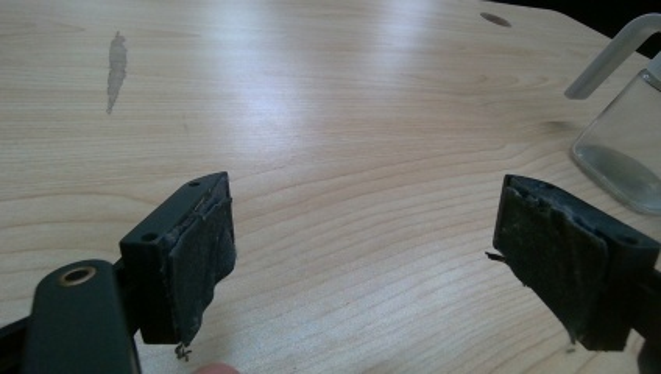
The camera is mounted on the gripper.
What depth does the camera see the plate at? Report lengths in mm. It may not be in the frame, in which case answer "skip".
skip

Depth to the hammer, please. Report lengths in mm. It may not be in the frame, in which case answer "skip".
skip

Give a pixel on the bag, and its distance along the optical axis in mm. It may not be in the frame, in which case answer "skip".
skip

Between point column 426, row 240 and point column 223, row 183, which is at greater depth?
Point column 426, row 240 is deeper.

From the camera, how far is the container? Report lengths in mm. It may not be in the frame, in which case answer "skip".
Somewhere near 214 millimeters.

